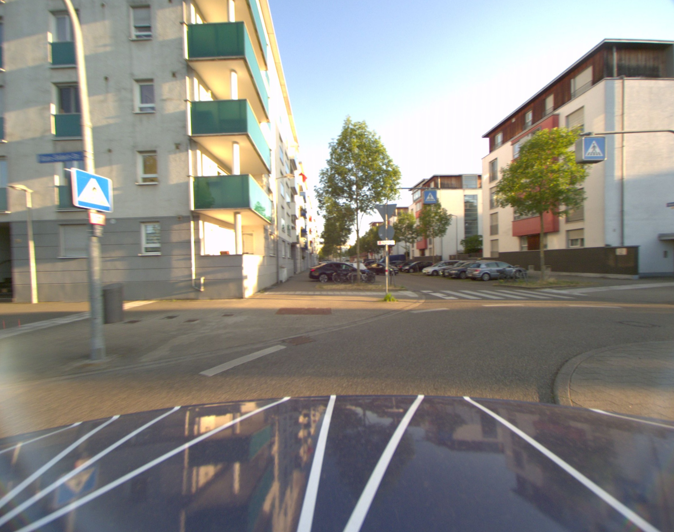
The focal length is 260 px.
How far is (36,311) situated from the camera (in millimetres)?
9097

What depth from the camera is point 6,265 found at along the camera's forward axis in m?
11.5

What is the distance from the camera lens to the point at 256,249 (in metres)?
14.0

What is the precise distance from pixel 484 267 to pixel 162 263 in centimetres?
1997

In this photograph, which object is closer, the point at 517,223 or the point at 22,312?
the point at 22,312

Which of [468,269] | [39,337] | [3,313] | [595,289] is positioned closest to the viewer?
[39,337]

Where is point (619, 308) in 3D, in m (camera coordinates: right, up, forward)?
(9.85, -1.50, 9.22)

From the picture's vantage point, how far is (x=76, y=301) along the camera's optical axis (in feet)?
33.6

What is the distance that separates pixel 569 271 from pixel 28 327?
27998 mm

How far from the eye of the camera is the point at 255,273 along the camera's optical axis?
39.5 ft

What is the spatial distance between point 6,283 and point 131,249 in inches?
273

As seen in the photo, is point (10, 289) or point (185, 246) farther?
point (10, 289)

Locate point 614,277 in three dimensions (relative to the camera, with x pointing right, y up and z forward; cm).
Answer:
(1706, -70, 1626)

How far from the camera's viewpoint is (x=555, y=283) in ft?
48.5

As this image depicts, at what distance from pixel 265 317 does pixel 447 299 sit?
7.96 metres

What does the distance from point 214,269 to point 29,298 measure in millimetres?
7680

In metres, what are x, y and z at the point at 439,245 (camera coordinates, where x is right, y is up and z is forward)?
(16.28, 3.27, 41.61)

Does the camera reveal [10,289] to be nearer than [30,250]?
No

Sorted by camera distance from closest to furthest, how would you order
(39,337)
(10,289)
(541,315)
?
(39,337), (541,315), (10,289)

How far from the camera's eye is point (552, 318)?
305 inches

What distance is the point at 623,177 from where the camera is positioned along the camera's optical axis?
1657 cm

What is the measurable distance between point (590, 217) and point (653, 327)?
576 inches

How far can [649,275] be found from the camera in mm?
16891
